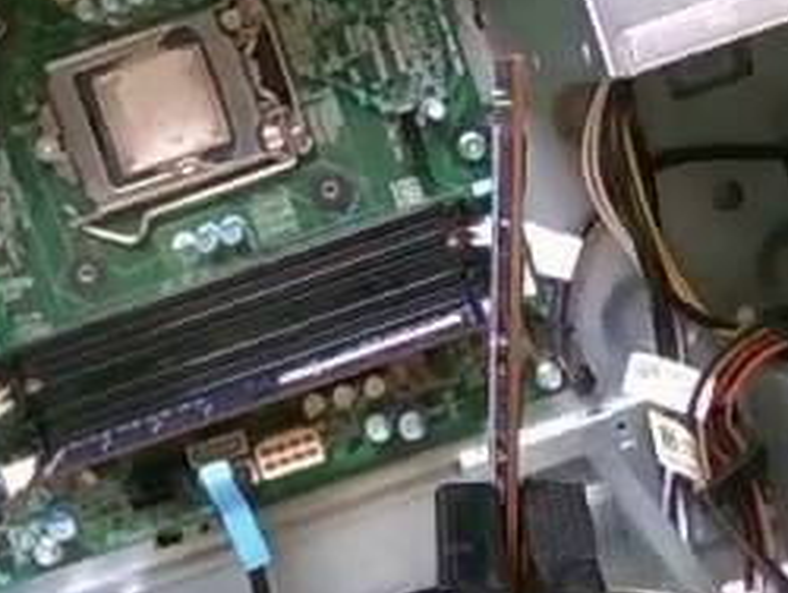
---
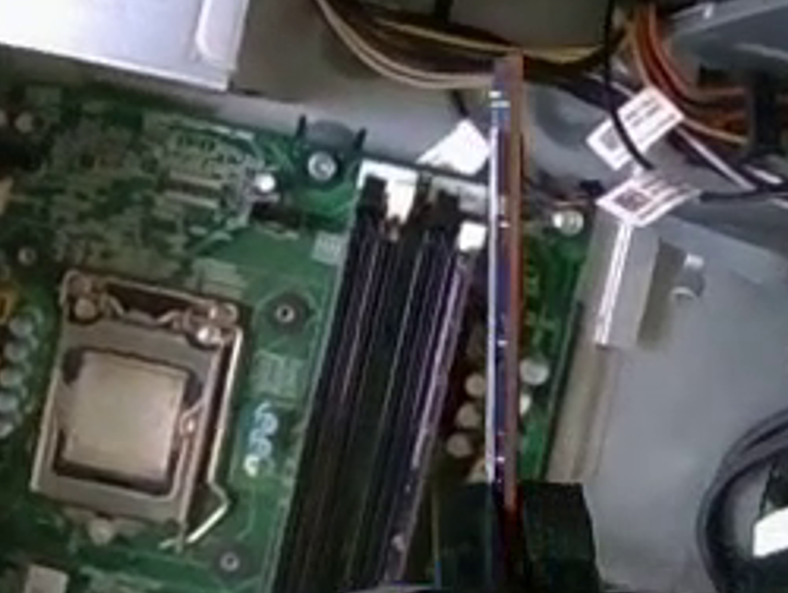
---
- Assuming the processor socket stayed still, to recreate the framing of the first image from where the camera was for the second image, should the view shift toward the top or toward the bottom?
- Toward the bottom.
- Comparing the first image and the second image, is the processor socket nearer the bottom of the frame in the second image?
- Yes.
